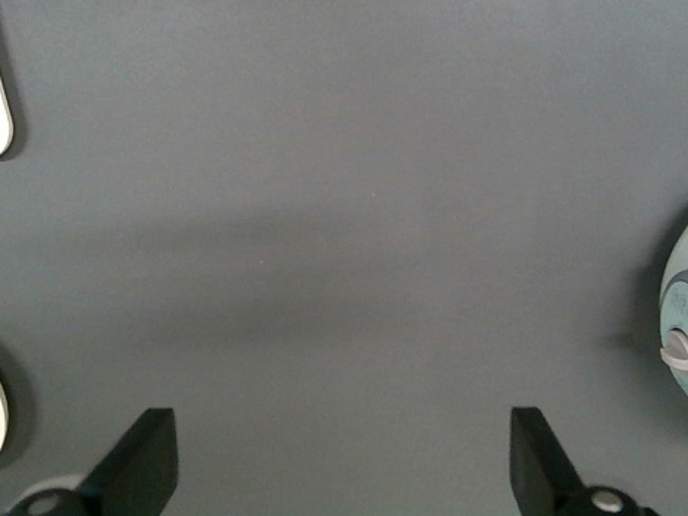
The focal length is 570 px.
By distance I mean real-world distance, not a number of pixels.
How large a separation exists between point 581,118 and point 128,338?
1.573 ft

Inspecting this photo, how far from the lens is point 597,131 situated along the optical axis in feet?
1.548

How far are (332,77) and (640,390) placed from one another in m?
0.421

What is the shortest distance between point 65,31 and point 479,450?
55.9 cm

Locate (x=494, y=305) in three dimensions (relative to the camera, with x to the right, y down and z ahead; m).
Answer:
(0.143, 0.044, 0.536)

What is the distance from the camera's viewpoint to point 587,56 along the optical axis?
1.484 feet

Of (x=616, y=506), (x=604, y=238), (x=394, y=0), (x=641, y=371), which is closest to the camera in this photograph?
(x=616, y=506)

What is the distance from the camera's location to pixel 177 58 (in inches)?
19.17

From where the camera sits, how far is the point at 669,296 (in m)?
0.455

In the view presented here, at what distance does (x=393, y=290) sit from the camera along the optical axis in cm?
54.1

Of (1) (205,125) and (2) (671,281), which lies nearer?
(2) (671,281)

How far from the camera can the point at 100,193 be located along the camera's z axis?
0.537 metres

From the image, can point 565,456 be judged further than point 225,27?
No

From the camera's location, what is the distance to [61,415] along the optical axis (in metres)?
0.629

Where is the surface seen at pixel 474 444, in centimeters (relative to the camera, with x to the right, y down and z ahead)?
(13.5, 19.2, 59.1)

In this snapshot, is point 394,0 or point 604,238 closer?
point 394,0

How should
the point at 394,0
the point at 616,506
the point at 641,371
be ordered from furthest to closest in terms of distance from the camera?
1. the point at 641,371
2. the point at 394,0
3. the point at 616,506

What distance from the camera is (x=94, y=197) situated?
21.21 inches

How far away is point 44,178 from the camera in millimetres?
537

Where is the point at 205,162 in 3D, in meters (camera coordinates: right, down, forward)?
(-0.125, -0.087, 0.517)

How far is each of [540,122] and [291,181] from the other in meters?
0.224

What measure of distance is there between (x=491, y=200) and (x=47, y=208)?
41.5cm

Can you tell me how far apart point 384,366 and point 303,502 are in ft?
0.630
